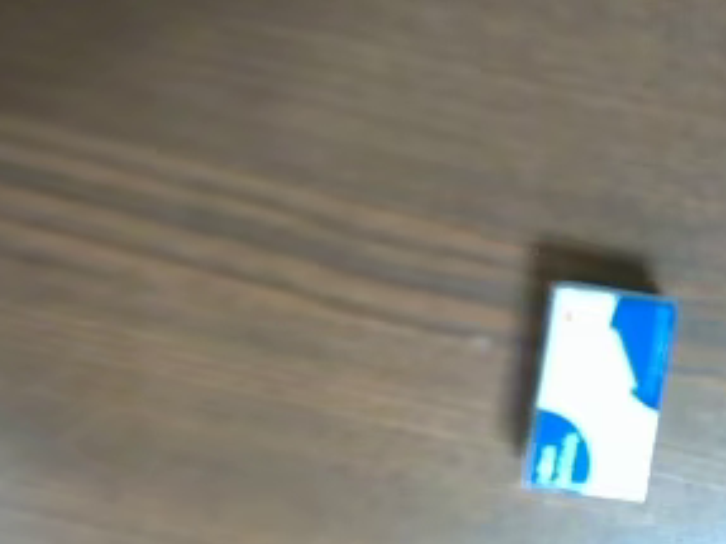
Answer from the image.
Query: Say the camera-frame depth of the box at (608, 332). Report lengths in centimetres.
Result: 20.2 cm
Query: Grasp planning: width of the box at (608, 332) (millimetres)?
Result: 30 mm
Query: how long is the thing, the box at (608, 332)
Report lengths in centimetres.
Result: 5.2 cm
